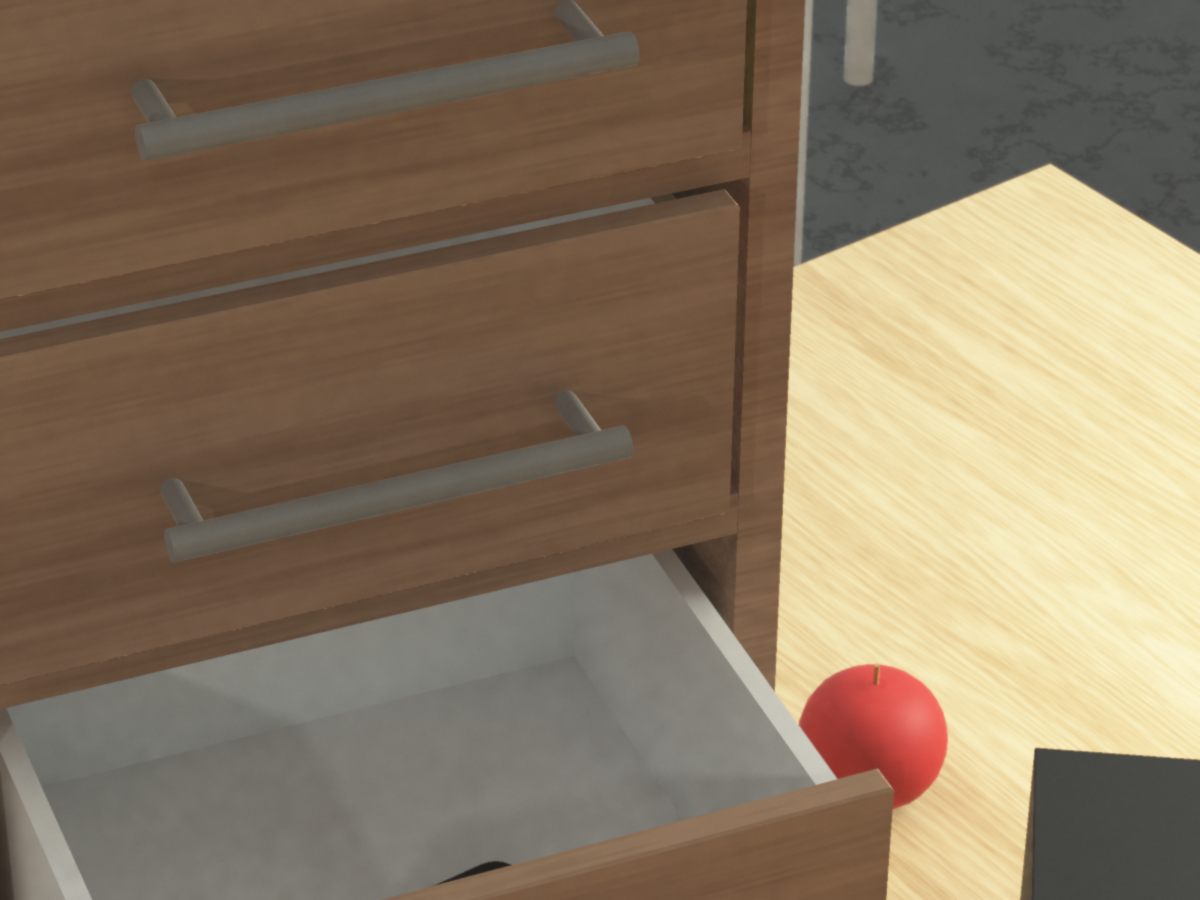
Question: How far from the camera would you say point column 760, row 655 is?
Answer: Point column 760, row 655 sits about 1.38 metres away.

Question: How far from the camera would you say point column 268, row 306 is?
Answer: Point column 268, row 306 sits about 1.20 metres away.

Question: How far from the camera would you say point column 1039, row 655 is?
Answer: Point column 1039, row 655 sits about 1.77 metres away.

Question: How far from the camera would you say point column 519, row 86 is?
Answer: Point column 519, row 86 sits about 1.15 metres away.

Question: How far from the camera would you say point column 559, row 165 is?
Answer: Point column 559, row 165 sits about 1.21 metres away.

